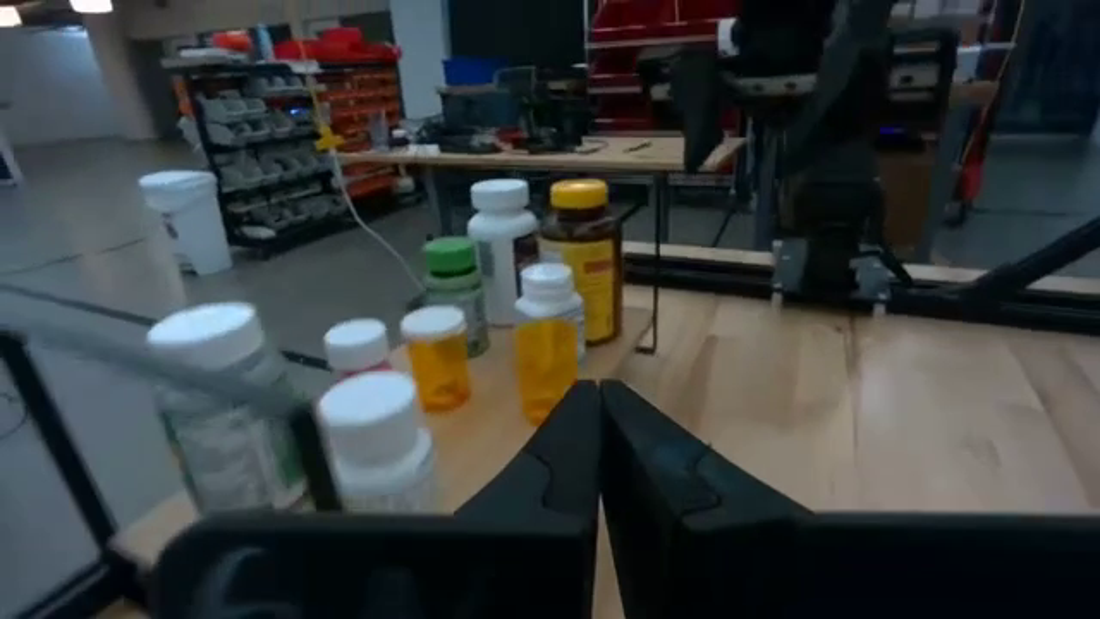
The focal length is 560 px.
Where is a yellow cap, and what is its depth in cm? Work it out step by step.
Location: (581, 191)
Opposite edges: (550, 194), (607, 194)
Span in pixels = 607 − 550 = 57 px
Real span ≈ 4.6 cm
Distance from the camera = focal length × real span ÷ span in pixels = 560 × 4.6 ÷ 57 = 45.2 cm
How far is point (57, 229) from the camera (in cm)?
412.5
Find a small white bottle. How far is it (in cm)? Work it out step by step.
Location: (502, 226)
Opposite edges: (500, 179), (508, 325)
Span in pixels = √((508 − 500)² + (325 − 179)²) = 146 px
Real span ≈ 13.4 cm
Distance from the camera = focal length × real span ÷ span in pixels = 560 × 13.4 ÷ 146 = 51.4 cm
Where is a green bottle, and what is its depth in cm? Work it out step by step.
Location: (452, 282)
Opposite edges: (427, 300), (483, 294)
Span in pixels = √((483 − 427)² + (300 − 294)²) = 56 px
Real span ≈ 4.6 cm
Distance from the camera = focal length × real span ÷ span in pixels = 560 × 4.6 ÷ 56 = 46.0 cm
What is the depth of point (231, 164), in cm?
380.3
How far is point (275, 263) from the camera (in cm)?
368.8
